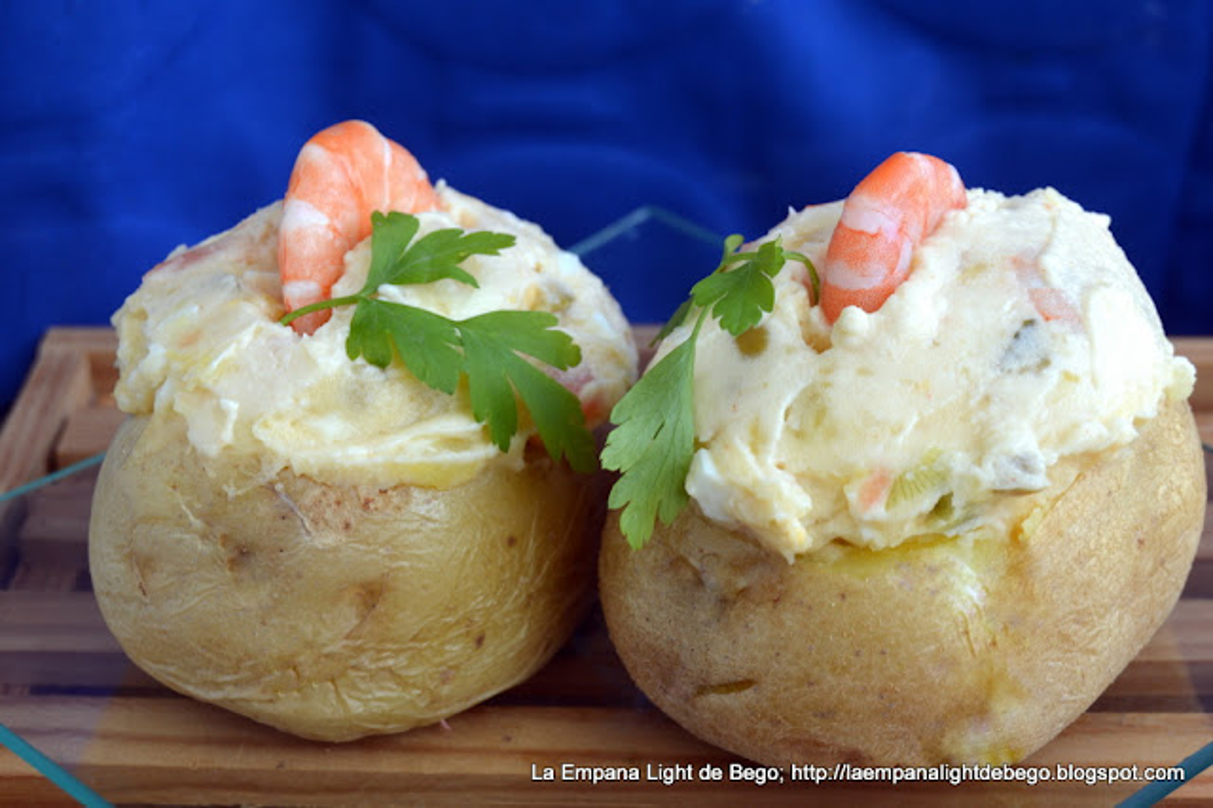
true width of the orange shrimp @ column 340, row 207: 1.5 centimetres
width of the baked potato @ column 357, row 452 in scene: 7.6 centimetres
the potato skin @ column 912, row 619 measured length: 8.0 centimetres
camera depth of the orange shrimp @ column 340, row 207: 32.5 centimetres
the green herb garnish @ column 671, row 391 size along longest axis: 4.5 centimetres
